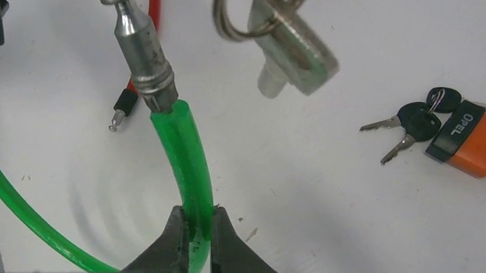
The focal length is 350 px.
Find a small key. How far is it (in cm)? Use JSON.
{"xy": [425, 124], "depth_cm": 26.8}
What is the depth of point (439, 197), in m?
0.256
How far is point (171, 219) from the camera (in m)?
0.124
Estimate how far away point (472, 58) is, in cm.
28.5
